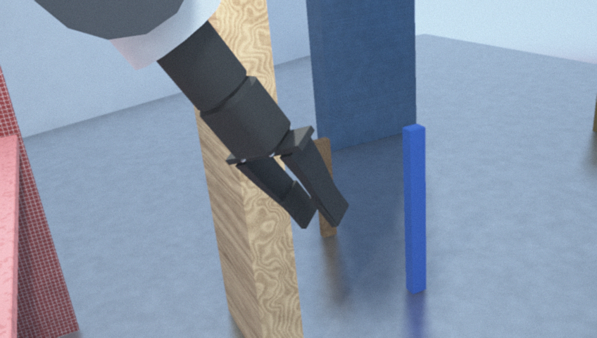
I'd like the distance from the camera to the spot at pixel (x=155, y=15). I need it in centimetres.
34.4 cm

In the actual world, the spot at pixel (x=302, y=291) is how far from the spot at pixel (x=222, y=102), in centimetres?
158.1 cm

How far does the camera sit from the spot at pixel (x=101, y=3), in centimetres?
33.2 cm

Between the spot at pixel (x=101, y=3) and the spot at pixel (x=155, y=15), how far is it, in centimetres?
3.2 cm

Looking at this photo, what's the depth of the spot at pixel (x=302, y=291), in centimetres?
191.8 cm

